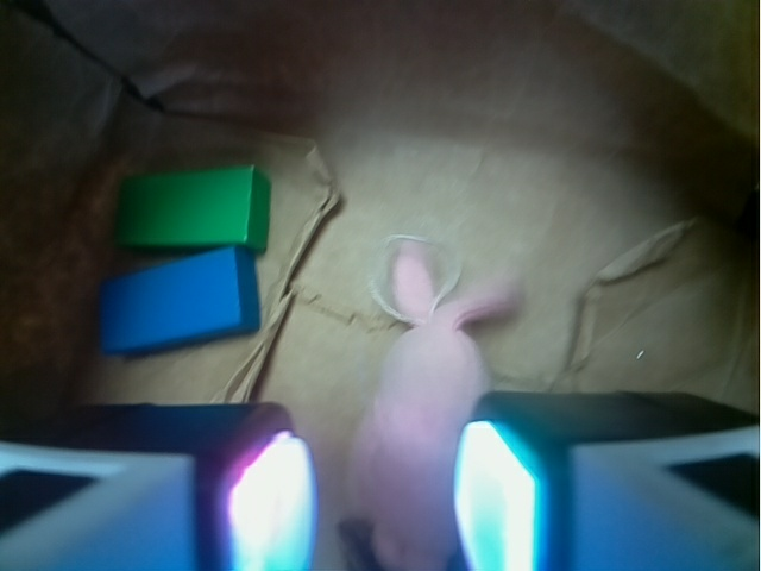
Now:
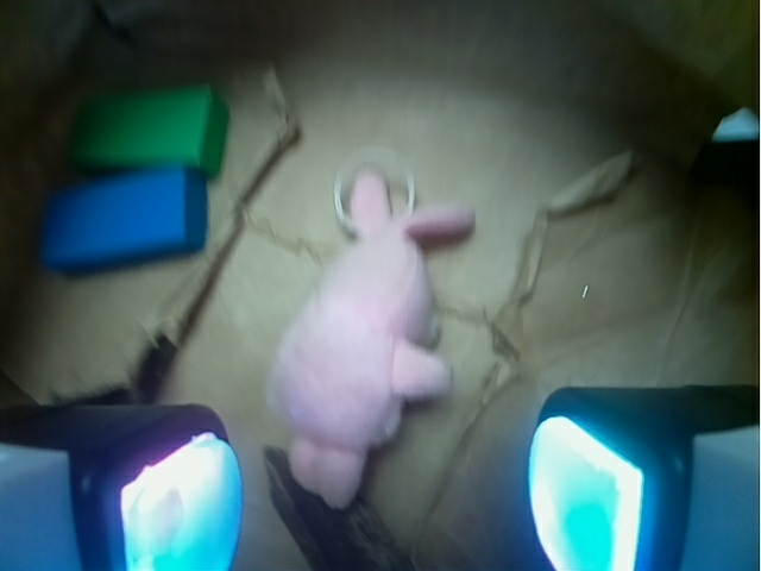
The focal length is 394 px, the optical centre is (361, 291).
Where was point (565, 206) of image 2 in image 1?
[618, 276]
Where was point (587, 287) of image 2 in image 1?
[643, 350]
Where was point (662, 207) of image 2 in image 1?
[713, 264]
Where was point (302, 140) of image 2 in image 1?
[345, 208]
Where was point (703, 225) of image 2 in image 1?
[752, 280]
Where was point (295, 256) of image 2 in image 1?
[348, 327]
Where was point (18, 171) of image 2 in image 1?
[64, 254]
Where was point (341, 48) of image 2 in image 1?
[377, 112]
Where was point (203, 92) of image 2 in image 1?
[247, 172]
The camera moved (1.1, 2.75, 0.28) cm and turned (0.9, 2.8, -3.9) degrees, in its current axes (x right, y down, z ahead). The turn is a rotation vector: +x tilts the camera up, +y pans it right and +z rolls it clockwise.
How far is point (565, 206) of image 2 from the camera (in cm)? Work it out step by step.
Same point in image 1: (618, 276)
Lens distortion: too large to triangulate
Depth by eye ≈ 11.4 cm
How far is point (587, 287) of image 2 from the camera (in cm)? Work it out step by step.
Same point in image 1: (643, 350)
Lens distortion: too large to triangulate
Depth by eye ≈ 12.1 cm
